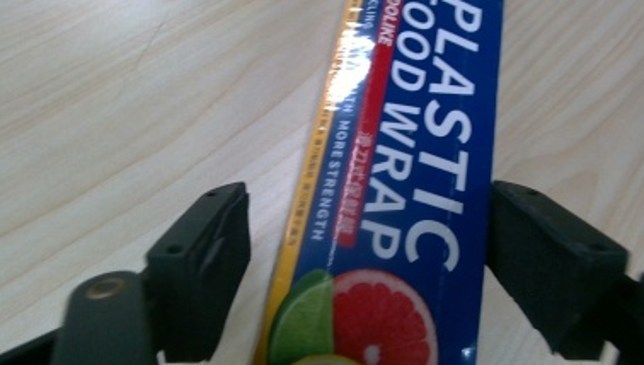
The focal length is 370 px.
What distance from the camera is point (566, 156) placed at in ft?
0.542

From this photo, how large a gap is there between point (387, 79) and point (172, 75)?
93 millimetres

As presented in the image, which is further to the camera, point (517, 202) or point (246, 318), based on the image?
point (246, 318)

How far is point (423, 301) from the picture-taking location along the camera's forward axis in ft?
0.277

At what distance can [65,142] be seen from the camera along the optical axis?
136mm

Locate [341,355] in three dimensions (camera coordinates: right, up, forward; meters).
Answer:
(0.004, -0.036, 0.078)

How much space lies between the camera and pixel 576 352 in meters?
0.071

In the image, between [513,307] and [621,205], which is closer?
[513,307]

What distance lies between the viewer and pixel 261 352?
8.0 centimetres

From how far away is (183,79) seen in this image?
150 millimetres

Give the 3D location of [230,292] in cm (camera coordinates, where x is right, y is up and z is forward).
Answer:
(-2.1, -2.6, 8.7)

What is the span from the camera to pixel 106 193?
13.3 cm

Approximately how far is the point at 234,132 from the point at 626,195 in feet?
0.578

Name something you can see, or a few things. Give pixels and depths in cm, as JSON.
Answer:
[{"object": "plastic food wrap box", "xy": [397, 190], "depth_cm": 9.2}]

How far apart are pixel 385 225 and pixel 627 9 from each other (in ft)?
0.727

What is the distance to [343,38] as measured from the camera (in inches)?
4.28

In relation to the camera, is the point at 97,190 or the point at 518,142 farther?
the point at 518,142

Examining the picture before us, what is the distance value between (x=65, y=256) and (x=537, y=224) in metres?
0.140
